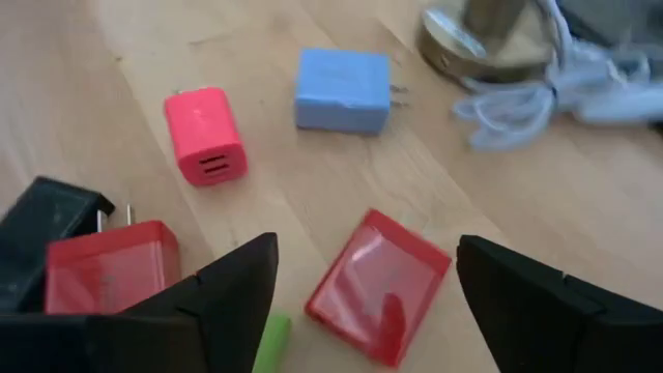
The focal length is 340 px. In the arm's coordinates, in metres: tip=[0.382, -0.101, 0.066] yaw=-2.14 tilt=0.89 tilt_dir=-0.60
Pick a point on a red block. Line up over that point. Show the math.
Red block: at (369, 302)
Spot straight below the gripper: (354, 277)
Error right in the picture ≈ 0.006 m
Error up in the picture ≈ -0.009 m
Picture right, in the arm's axes = (cos(yaw), sin(yaw)) = (cos(-2.14), sin(-2.14)) = (-0.539, -0.842)
Picture up, in the arm's axes = (-sin(yaw), cos(yaw)) = (0.842, -0.539)
Move = error right · picture right + error up · picture up = 0.006 · (-0.539, -0.842) + (-0.009) · (0.842, -0.539) = (-0.011, 0.000) m
Goal = tip + move = (0.382, -0.101) + (-0.011, 0.000) = (0.371, -0.101) m
Distance to move = √((-0.011)² + 0.000²) = 0.011 m
Lined up to begin with (within 0.02 m)? 0.011 < 0.02, so yes
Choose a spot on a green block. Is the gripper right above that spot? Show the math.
Green block: at (277, 326)
Spot straight below the gripper: (354, 277)
Error right in the picture ≈ -0.032 m
Error up in the picture ≈ -0.019 m
Picture right, in the arm's axes = (cos(yaw), sin(yaw)) = (cos(-2.14), sin(-2.14)) = (-0.539, -0.842)
Picture up, in the arm's axes = (-sin(yaw), cos(yaw)) = (0.842, -0.539)
Move = error right · picture right + error up · picture up = -0.032 · (-0.539, -0.842) + (-0.019) · (0.842, -0.539) = (0.001, 0.037) m
Goal = tip + move = (0.382, -0.101) + (0.001, 0.037) = (0.383, -0.064) m
Distance to move = √(0.001² + 0.037²) = 0.037 m
Lined up (within 0.02 m)? 0.037 ≥ 0.02, so no
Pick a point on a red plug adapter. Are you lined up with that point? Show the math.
Red plug adapter: at (210, 155)
Spot straight below the gripper: (354, 277)
Error right in the picture ≈ -0.068 m
Error up in the picture ≈ 0.056 m
Picture right, in the arm's axes = (cos(yaw), sin(yaw)) = (cos(-2.14), sin(-2.14)) = (-0.539, -0.842)
Picture up, in the arm's axes = (-sin(yaw), cos(yaw)) = (0.842, -0.539)
Move = error right · picture right + error up · picture up = -0.068 · (-0.539, -0.842) + 0.056 · (0.842, -0.539) = (0.084, 0.027) m
Goal = tip + move = (0.382, -0.101) + (0.084, 0.027) = (0.466, -0.074) m
Distance to move = √(0.084² + 0.027²) = 0.088 m
Lined up (within 0.02 m)? 0.088 ≥ 0.02, so no
